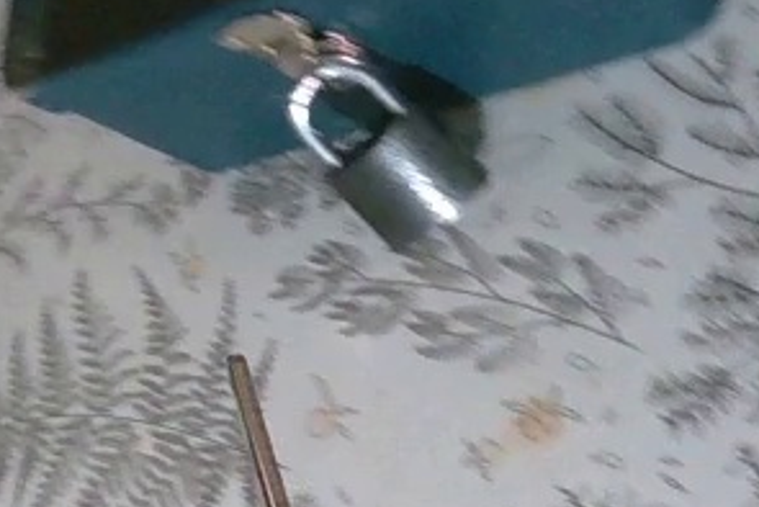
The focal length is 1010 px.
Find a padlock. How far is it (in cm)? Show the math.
Location: (402, 173)
Opposite edges: (306, 75), (453, 223)
Apparent size = √((453 − 306)² + (223 − 75)²) = 209 px
Real size ≈ 5.1 cm
Depth = focal length × real size ÷ apparent size = 1010 × 5.1 ÷ 209 = 24.6 cm
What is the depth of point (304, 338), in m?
0.28
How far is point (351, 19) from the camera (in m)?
0.22
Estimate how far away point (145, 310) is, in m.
0.33
